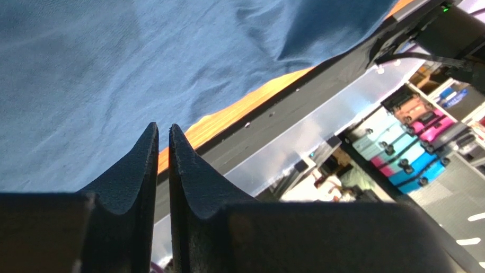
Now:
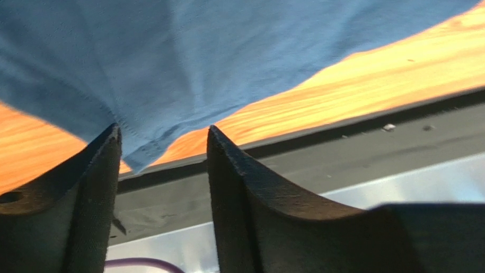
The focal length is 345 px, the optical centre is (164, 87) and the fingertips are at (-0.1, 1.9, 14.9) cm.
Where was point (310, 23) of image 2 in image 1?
[172, 114]
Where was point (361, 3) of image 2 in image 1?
[193, 98]
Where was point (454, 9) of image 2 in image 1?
[244, 92]
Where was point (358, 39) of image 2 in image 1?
[200, 112]
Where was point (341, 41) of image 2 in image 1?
[193, 113]
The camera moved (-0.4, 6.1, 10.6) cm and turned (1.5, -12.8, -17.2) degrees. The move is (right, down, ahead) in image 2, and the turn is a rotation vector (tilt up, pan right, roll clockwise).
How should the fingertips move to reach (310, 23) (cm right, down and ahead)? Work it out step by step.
Match in image 1: (172, 114)
Lens distortion: small
Without the rotation = (172, 114) rotated by (-1.5, 12.8, 17.2) degrees = (240, 137)
Parallax in y = 137 − 23 = 114 px
Pixels from centre = 137 − 87 = 50 px
Depth = (focal length × move down − pixels from centre × move ahead) / parallax = (345 × 6.1 − 50 × 10.6) / 114 = (2104.5 − 530) / 114 = 1574.5 / 114 = 13.8 cm
Right of the camera = (x − centre x) × depth / focal length = (310 − 164) × 13.8 / 345 = 5.8 cm
Down from the camera = (y − centre y) × depth / focal length = (23 − 87) × 13.8 / 345 = -2.6 cm
Offset = (right, down, depth) − fingertips = (5.8, -2.6, 13.8) − (-0.1, 1.9, 14.9) = (5.9, -4.5, -1.1) cm
Would the fingertips close on that exact spot? no
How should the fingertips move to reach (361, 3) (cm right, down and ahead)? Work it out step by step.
Match in image 1: (193, 98)
Lens distortion: small
Without the rotation = (193, 98) rotated by (-1.5, 12.8, 17.2) degrees = (266, 128)
Parallax in y = 128 − 3 = 125 px
Pixels from centre = 128 − 87 = 41 px
Depth = (focal length × move down − pixels from centre × move ahead) / parallax = (345 × 6.1 − 41 × 10.6) / 125 = (2104.5 − 434.6) / 125 = 1669.9 / 125 = 13.4 cm
Right of the camera = (x − centre x) × depth / focal length = (361 − 164) × 13.4 / 345 = 7.7 cm
Down from the camera = (y − centre y) × depth / focal length = (3 − 87) × 13.4 / 345 = -3.3 cm
Offset = (right, down, depth) − fingertips = (7.7, -3.3, 13.4) − (-0.1, 1.9, 14.9) = (7.8, -5.2, -1.5) cm
Would the fingertips close on that exact spot? no
